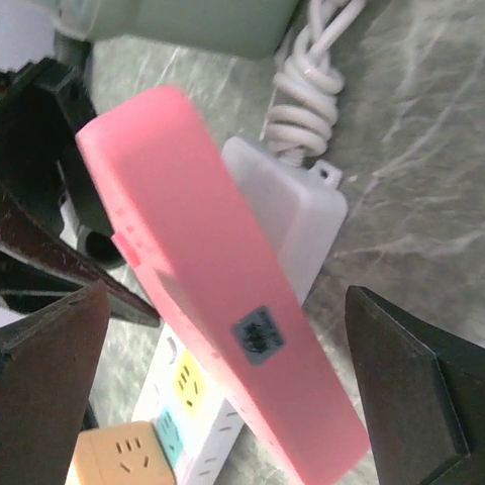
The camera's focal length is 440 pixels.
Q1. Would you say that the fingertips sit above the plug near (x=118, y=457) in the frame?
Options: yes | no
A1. yes

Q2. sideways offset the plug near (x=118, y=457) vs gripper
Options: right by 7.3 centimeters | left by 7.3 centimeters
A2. left by 7.3 centimeters

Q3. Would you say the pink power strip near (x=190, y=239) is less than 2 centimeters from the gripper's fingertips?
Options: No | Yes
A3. No

